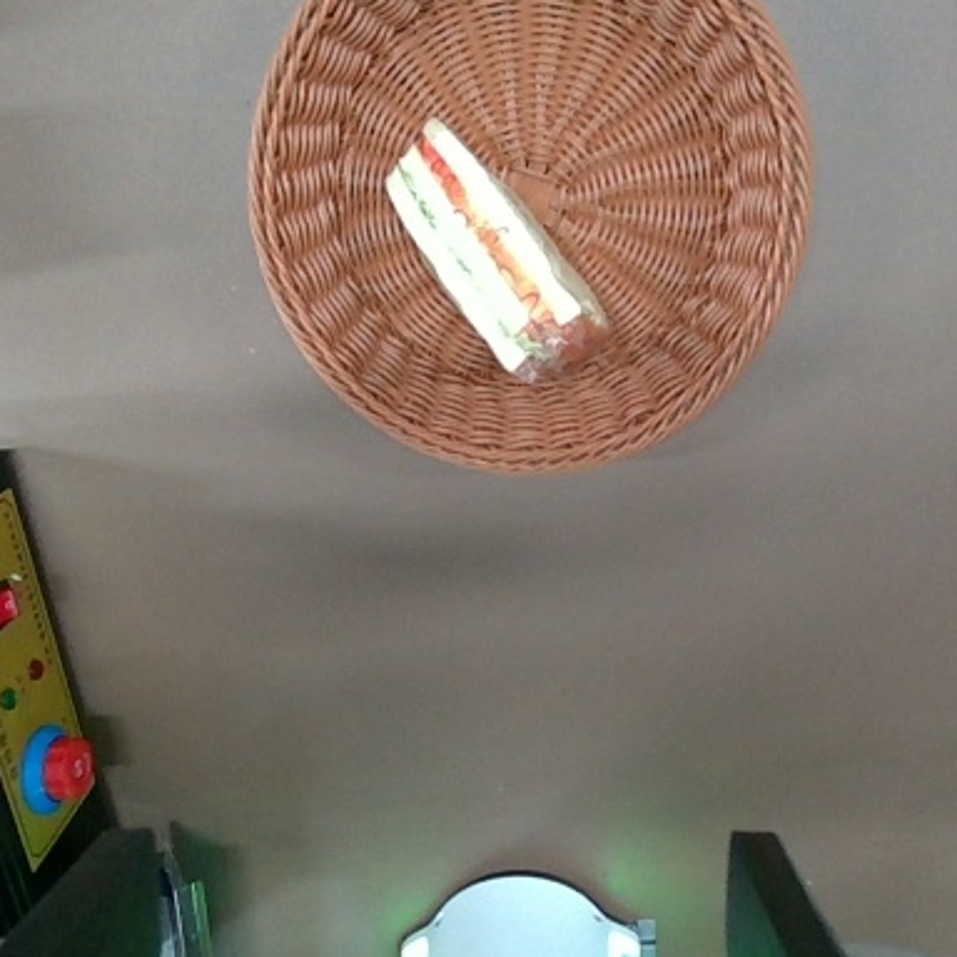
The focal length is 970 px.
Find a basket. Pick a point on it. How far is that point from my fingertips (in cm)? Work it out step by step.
Where the fingertips would meet: at (451, 846), depth ≈ 16.3 cm
Basket: at (601, 61), depth ≈ 51.1 cm
Ahead = object depth − fingertip depth = 51.1 − 16.3 = 34.8 cm
Right of the fingertips ≈ 5.4 cm
Down from the fingertips ≈ -30.4 cm
Total distance = √(ahead² + right² + down²) = √(34.8² + 5.4² + (-30.4)²) = 46.5 cm
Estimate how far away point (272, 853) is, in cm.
74.7
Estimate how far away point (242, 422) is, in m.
0.609
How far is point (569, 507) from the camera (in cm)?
62.6
